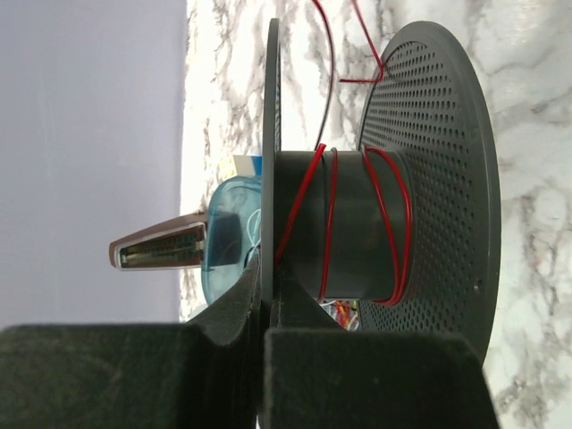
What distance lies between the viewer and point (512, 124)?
0.36 metres

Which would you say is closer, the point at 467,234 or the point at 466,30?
the point at 467,234

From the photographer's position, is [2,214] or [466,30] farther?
[2,214]

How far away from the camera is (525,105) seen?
34.6 centimetres

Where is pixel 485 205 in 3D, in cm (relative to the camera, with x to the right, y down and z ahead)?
(5.9, -0.4, 10.5)

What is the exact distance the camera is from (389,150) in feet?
0.61

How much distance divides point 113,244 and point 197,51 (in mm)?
380

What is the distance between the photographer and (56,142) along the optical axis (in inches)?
21.56

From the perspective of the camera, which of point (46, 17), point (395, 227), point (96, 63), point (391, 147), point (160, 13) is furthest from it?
point (160, 13)

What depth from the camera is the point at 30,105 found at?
511 millimetres

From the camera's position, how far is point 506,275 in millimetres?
379

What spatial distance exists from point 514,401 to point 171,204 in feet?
2.15

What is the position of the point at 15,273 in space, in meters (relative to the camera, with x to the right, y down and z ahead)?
(-0.430, 0.086, 0.545)

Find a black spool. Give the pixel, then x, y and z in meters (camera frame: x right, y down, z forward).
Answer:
(344,241), at (0.025, 0.010, 0.157)

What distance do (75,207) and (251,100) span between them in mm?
351

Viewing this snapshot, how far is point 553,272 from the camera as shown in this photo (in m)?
0.35

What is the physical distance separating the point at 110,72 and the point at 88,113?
78 mm

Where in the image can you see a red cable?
(329,223)

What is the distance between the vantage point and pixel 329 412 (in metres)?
0.03
